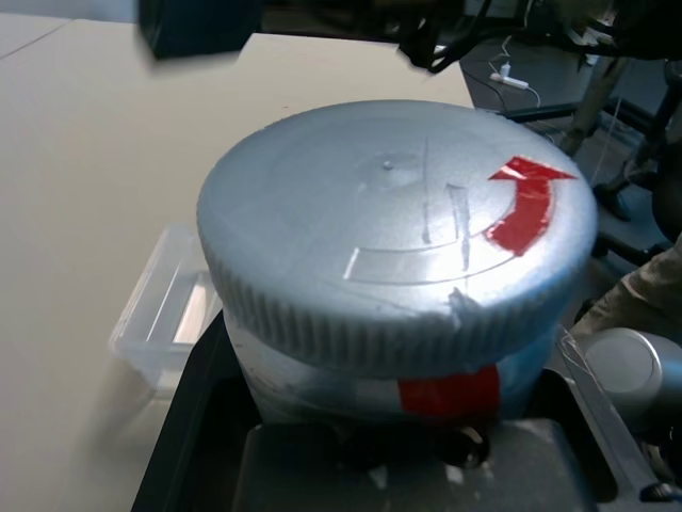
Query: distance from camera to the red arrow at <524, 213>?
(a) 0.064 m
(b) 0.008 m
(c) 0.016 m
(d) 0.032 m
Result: a
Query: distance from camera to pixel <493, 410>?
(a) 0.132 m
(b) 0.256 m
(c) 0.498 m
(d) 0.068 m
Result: d
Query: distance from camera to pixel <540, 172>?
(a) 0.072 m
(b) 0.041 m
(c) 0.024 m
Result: a
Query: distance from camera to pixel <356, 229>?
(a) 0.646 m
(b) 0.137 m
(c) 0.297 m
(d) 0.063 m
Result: d
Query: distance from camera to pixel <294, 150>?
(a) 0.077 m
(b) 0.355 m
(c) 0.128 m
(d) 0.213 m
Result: a
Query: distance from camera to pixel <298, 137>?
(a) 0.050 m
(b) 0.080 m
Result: b
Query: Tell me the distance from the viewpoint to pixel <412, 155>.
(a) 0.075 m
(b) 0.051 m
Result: a
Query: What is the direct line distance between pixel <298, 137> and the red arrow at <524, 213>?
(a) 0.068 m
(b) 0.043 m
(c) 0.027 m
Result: b
